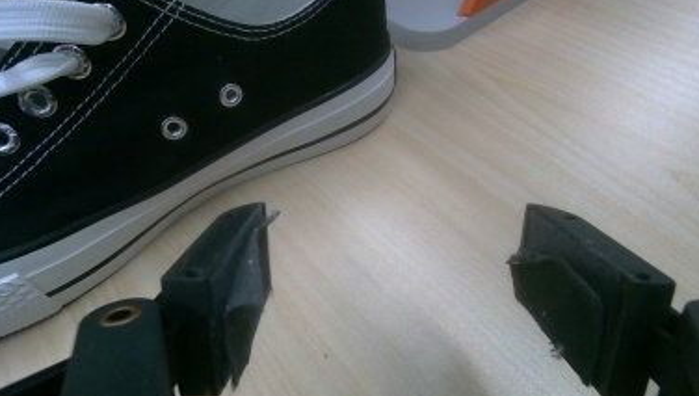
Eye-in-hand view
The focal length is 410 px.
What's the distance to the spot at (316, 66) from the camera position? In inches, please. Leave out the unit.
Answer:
6.3
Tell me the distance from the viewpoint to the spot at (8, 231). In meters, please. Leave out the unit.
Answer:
0.128
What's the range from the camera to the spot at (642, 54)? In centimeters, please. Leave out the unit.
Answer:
21.4
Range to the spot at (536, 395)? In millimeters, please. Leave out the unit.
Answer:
125
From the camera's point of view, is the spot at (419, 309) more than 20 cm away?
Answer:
no
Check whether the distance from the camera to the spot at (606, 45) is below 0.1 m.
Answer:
no
